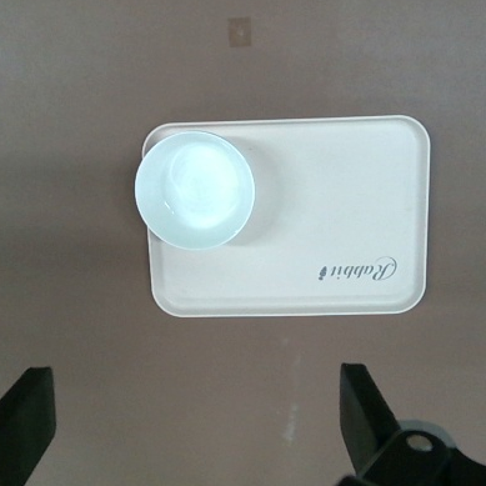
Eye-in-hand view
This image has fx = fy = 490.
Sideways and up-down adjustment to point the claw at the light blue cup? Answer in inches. Left by 1.1 inches, then up by 1.6 inches.
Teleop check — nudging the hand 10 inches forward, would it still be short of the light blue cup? Yes.
